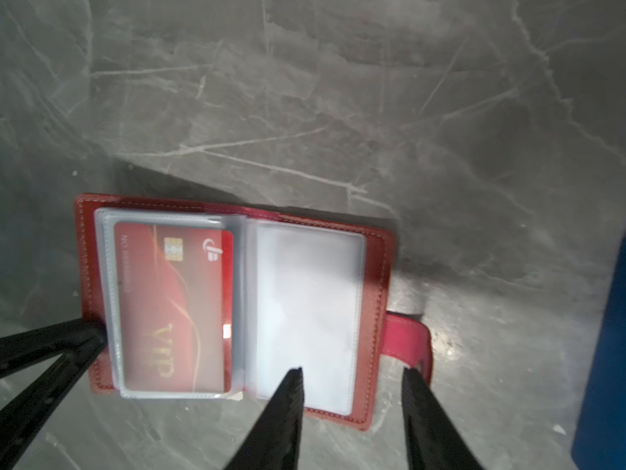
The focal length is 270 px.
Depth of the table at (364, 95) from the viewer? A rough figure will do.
~12 cm
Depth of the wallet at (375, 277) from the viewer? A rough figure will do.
~13 cm
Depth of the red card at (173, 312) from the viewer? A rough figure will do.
~15 cm
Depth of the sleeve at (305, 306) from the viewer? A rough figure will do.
~14 cm
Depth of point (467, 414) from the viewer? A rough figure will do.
~13 cm
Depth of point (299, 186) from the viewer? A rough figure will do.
~13 cm
